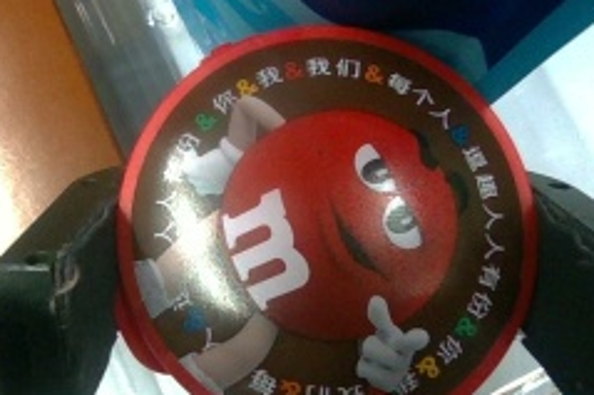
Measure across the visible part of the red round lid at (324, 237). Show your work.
True span ≈ 6.5 cm
Edges: (120, 237), (533, 237)
Span in pixels = 533 − 120 = 413 px
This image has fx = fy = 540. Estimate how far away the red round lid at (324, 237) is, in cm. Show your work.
Distance from the camera = focal length × true span / span in pixels = 540 × 6.5 / 413 = 8.5 cm
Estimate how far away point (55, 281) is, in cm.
6.7
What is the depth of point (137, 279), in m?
0.086
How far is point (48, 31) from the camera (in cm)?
11.6
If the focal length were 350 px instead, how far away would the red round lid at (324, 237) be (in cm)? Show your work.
Distance from the camera = focal length × true span / span in pixels = 350 × 6.5 / 413 = 5.5 cm
